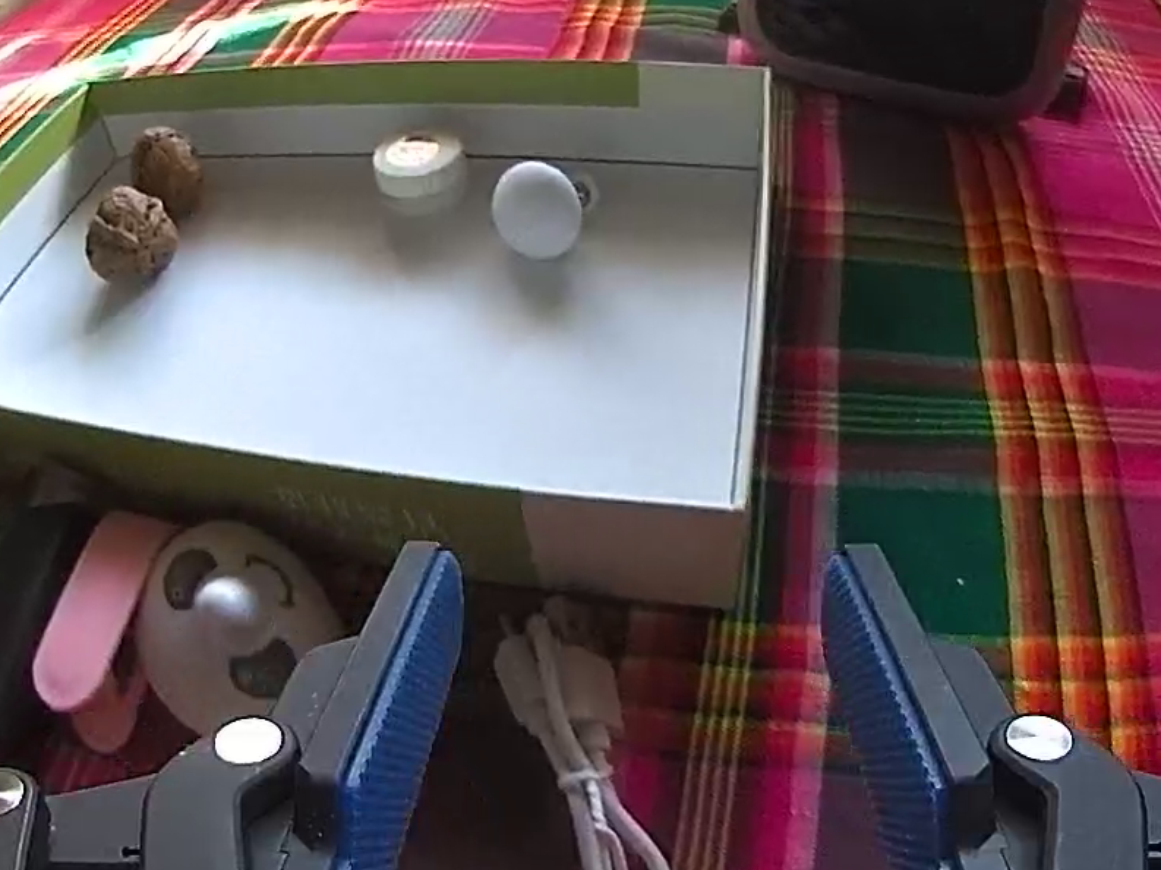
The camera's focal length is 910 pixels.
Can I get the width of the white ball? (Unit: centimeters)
2.6
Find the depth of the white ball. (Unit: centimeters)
22.9
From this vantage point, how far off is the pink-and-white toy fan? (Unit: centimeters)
14.5
